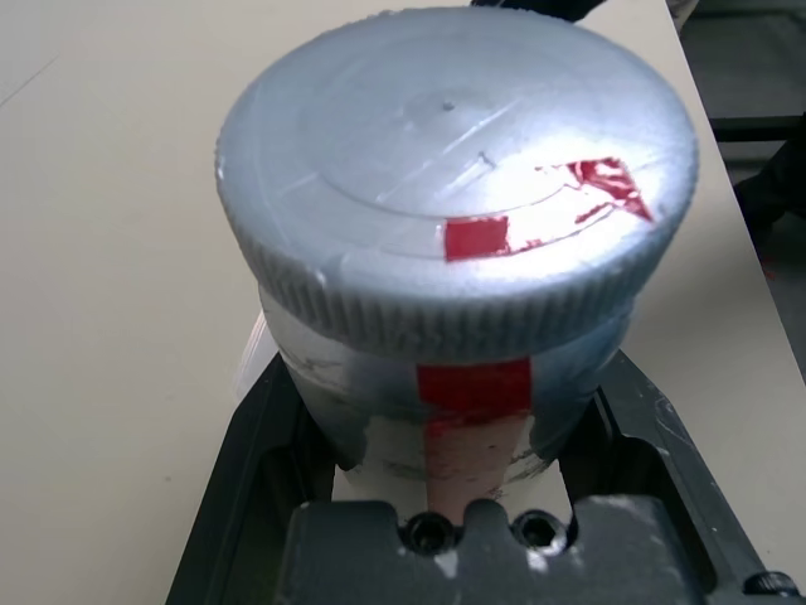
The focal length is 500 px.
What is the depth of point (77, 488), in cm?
22.6
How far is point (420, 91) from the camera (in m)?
0.06
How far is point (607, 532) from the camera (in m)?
0.06
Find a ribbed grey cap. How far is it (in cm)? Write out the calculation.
Position in the image: (457, 185)
Edges: (218, 185), (693, 185)
Apparent size = 693 - 218 = 475 px
Real size ≈ 5.5 cm
Distance from the camera = focal length * real size / apparent size = 500 * 5.5 / 475 = 5.8 cm
